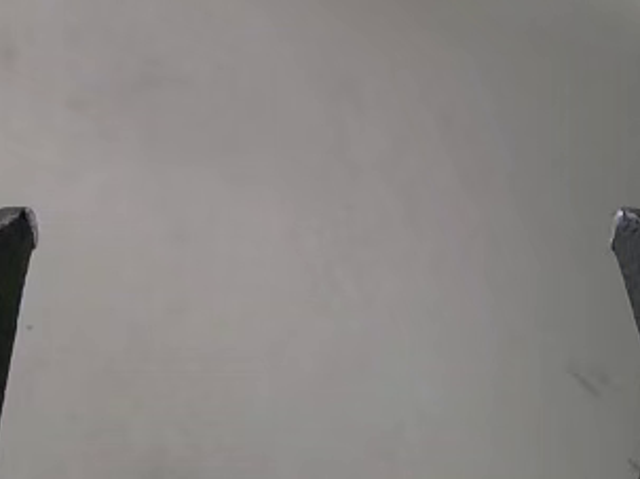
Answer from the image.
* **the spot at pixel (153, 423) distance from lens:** 0.130 metres
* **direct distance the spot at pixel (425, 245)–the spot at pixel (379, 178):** 0.017 metres
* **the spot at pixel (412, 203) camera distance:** 0.179 metres
